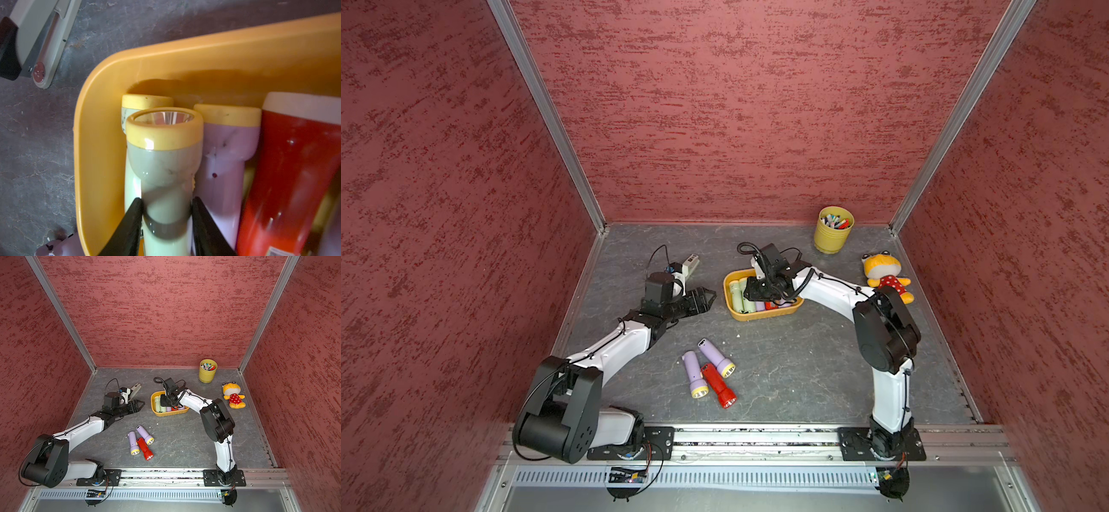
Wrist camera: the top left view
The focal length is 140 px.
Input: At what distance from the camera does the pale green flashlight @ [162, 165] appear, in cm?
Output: around 7.7 centimeters
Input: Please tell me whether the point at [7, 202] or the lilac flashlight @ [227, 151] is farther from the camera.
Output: the point at [7, 202]
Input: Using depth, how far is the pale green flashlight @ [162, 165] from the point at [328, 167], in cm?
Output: around 9.0 centimeters
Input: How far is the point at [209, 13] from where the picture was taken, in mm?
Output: around 131 millimeters
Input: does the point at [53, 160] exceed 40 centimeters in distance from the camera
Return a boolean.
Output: false
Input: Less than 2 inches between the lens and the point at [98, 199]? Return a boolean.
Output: false
